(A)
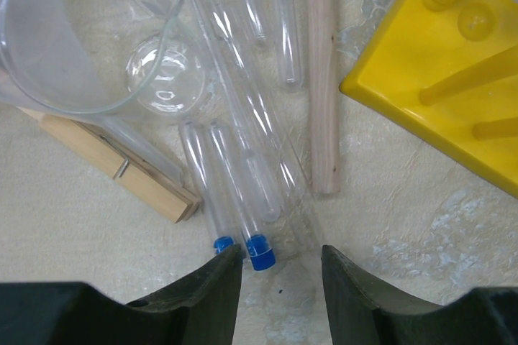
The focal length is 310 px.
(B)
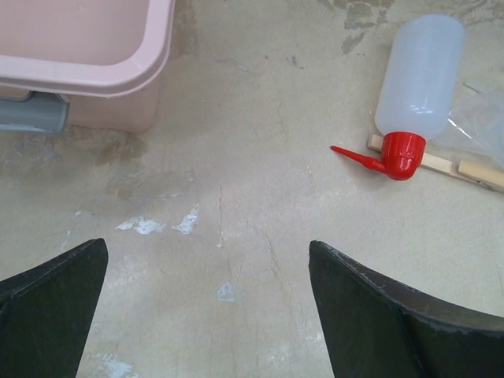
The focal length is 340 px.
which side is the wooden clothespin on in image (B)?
right
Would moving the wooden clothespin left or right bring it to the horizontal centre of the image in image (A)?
right
